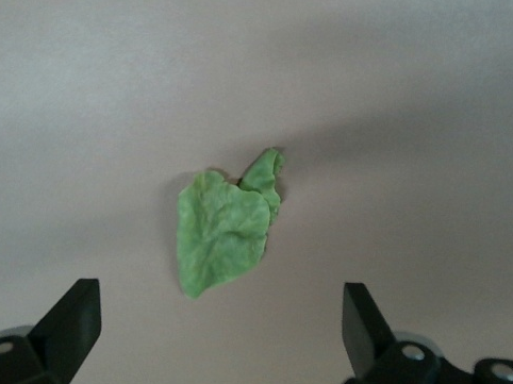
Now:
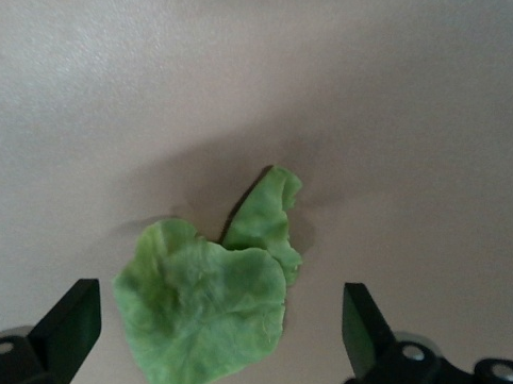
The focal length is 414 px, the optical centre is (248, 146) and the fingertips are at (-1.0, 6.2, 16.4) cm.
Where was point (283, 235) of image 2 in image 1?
[271, 187]
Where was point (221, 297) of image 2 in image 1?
[233, 218]
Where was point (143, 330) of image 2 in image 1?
[188, 228]
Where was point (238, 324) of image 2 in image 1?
[238, 242]
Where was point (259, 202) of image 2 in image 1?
[260, 167]
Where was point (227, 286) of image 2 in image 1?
[237, 212]
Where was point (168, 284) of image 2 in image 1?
[204, 207]
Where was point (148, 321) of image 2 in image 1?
[192, 223]
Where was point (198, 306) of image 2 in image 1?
[219, 222]
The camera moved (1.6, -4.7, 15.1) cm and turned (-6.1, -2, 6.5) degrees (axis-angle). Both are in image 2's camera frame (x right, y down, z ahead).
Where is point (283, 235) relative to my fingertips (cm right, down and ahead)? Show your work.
Same point in image 1: (271, 187)
Lens distortion: small
Without the rotation = (271, 187) rotated by (6.1, 2, -6.5) degrees = (287, 139)
Parallax in y = 139 - 235 = -96 px
Pixels from centre = 139 - 146 = -7 px
Depth = (focal length * move down - pixels from centre * move ahead) / parallax = (414 * (-4.7) - (-7) * 15.1) / (-96) = (-1945.8 - (-105.7)) / (-96) = -1840.1 / (-96) = 19.2 cm
Right of the camera = (x - centre x) * depth / focal length = (283 - 248) * 19.2 / 414 = 1.6 cm
Down from the camera = (y - centre y) * depth / focal length = (235 - 146) * 19.2 / 414 = 4.1 cm
Offset = (right, down, depth) - fingertips = (1.6, 4.1, 19.2) - (-1.0, 6.2, 16.4) = (2.6, -2.1, 2.8) cm
Is that point where the fingertips would close? no
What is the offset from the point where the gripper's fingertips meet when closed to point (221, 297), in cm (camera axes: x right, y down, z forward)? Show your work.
Same point in image 1: (233, 218)
Lens distortion: small
Without the rotation = (233, 218) rotated by (6.1, 2, -6.5) degrees = (253, 174)
Parallax in y = 174 - 297 = -123 px
Pixels from centre = 174 - 146 = 28 px
Depth = (focal length * move down - pixels from centre * move ahead) / parallax = (414 * (-4.7) - 28 * 15.1) / (-123) = (-1945.8 - 422.8) / (-123) = -2368.6 / (-123) = 19.3 cm
Right of the camera = (x - centre x) * depth / focal length = (221 - 248) * 19.3 / 414 = -1.3 cm
Down from the camera = (y - centre y) * depth / focal length = (297 - 146) * 19.3 / 414 = 7.0 cm
Offset = (right, down, depth) - fingertips = (-1.3, 7.0, 19.3) - (-1.0, 6.2, 16.4) = (-0.3, 0.8, 2.9) cm
Is that point where the fingertips would close? no
